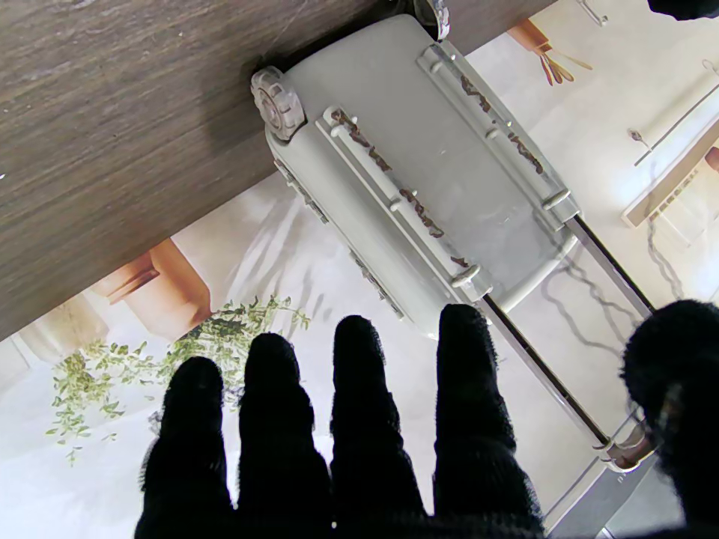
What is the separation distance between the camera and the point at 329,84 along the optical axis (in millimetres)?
340

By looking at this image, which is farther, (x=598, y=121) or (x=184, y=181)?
(x=598, y=121)

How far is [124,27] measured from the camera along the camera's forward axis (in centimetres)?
22.2

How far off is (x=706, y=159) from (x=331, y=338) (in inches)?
28.06

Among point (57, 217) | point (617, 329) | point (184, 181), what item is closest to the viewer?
point (57, 217)

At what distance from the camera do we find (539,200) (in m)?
0.35

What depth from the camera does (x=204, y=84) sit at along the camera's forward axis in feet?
1.02

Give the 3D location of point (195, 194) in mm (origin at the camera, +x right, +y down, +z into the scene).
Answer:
(-186, -85, 454)

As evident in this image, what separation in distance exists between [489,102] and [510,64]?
1.356ft

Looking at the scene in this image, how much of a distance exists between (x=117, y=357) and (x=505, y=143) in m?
0.47

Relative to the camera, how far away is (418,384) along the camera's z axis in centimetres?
52.6

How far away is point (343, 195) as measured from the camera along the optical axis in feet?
1.10

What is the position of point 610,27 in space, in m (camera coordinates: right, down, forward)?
(0.436, -0.423, 0.742)

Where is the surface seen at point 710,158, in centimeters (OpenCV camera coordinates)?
(59.5, -18.9, 73.0)

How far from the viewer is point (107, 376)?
0.46 metres

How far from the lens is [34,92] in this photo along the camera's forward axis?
21.6cm

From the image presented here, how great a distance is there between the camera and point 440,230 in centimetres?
32.5

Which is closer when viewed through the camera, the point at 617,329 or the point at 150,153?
the point at 150,153

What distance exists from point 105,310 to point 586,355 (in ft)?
2.07

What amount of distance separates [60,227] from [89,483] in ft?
0.97

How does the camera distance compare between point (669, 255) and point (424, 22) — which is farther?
point (669, 255)

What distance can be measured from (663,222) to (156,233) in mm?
750

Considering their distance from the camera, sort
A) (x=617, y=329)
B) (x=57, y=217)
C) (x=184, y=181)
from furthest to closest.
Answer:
1. (x=617, y=329)
2. (x=184, y=181)
3. (x=57, y=217)
